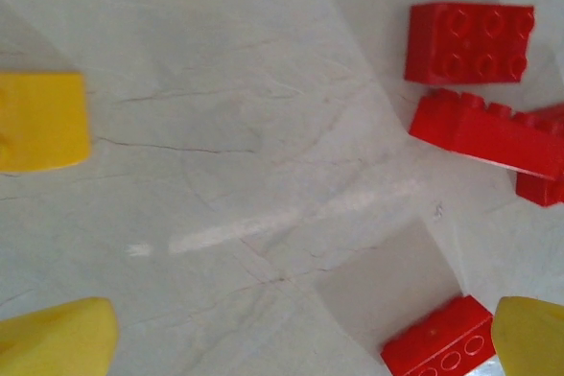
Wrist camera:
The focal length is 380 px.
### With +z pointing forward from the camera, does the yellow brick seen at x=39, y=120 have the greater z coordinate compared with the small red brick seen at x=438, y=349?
no

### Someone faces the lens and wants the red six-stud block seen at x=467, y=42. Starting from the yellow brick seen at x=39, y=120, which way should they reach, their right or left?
left

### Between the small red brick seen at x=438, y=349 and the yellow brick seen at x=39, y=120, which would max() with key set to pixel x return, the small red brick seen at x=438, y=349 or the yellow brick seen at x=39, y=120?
the small red brick

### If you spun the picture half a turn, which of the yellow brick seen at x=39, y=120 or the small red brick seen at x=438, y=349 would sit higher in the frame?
the small red brick

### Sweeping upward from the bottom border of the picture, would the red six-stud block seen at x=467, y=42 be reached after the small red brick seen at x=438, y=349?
yes

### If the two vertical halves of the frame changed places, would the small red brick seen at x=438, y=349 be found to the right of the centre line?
no

